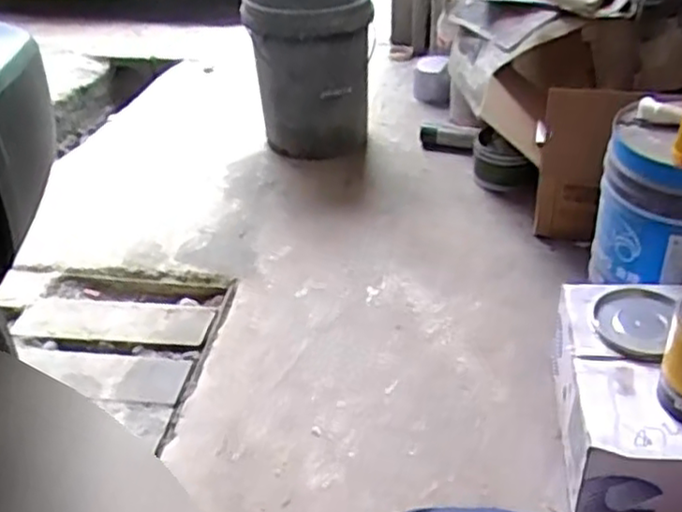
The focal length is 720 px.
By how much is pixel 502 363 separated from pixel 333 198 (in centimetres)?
66.8

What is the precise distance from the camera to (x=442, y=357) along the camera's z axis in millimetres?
1228

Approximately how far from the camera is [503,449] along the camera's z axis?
1.083 meters

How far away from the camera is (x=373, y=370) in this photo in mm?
1211

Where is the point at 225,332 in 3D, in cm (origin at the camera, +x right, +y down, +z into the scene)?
(-21.4, 14.2, 134.8)

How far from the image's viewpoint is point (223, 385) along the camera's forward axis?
1246 millimetres

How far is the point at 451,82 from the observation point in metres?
2.084

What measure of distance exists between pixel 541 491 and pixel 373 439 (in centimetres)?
26.3

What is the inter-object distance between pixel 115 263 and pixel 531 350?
0.886 meters

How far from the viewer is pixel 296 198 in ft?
6.031

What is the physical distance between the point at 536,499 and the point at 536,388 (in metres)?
0.187

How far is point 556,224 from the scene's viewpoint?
59.81 inches

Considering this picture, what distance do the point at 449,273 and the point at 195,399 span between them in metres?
0.557

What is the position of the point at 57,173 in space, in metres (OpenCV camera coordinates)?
(-0.858, -0.252, 2.234)

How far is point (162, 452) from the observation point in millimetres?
1133

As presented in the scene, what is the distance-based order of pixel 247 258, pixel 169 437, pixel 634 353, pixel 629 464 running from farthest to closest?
pixel 247 258 → pixel 169 437 → pixel 634 353 → pixel 629 464

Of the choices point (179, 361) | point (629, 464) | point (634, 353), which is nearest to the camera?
point (629, 464)

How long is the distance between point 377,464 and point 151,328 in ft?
1.709

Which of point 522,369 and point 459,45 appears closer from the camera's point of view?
point 522,369

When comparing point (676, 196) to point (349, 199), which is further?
point (349, 199)

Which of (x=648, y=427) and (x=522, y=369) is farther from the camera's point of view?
(x=522, y=369)

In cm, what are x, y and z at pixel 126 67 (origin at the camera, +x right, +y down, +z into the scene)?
(-72.3, -63.6, 247.8)

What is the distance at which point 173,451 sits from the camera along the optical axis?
44.77 inches
